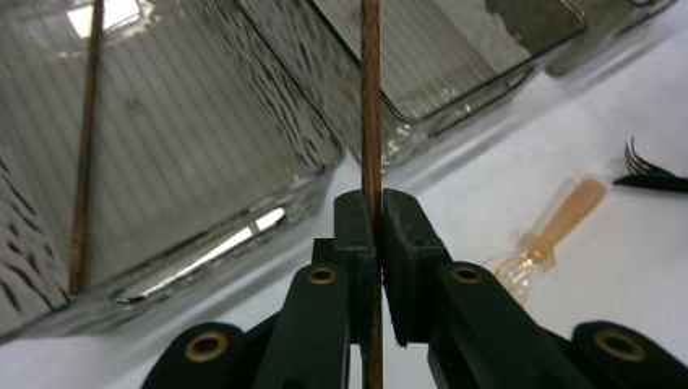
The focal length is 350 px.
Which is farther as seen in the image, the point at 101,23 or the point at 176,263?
the point at 101,23

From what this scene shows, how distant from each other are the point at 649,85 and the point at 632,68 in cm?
2.1

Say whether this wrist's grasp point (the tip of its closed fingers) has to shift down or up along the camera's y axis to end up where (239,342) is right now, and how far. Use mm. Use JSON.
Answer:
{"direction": "down", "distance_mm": 17}

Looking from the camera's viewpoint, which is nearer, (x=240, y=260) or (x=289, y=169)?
(x=240, y=260)

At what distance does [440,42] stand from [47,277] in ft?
1.02

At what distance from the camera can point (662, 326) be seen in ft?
0.77

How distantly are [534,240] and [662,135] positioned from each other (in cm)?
17.7

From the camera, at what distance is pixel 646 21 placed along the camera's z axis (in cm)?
33.6

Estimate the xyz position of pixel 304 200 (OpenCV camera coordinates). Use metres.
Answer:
(-0.019, 0.003, 0.179)

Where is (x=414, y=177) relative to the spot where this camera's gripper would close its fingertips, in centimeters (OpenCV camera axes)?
(4.0, -1.8, 13.7)

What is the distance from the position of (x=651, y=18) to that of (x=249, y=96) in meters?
0.36

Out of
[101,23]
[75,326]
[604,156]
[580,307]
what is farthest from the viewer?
[604,156]

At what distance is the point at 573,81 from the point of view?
30.4 centimetres

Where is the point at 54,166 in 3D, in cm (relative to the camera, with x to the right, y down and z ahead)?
(-17.7, -1.7, 21.4)

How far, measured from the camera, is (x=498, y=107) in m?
0.28

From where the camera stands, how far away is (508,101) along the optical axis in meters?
0.28

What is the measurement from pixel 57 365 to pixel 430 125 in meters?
0.23

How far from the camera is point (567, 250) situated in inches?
9.67

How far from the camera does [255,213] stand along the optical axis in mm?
151

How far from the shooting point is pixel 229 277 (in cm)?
20.8

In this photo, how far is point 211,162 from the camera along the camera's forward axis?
0.753 feet

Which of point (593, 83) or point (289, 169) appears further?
point (593, 83)

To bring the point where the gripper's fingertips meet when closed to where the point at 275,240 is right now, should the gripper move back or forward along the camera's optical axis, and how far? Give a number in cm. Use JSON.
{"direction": "forward", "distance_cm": 10.7}

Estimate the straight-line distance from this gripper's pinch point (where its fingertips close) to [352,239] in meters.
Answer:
0.04

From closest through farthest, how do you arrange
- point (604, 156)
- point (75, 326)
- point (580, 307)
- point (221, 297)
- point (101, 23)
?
point (75, 326), point (221, 297), point (580, 307), point (101, 23), point (604, 156)

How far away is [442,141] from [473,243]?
0.255 feet

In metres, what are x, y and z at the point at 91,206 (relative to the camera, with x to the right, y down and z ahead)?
(-0.151, 0.008, 0.209)
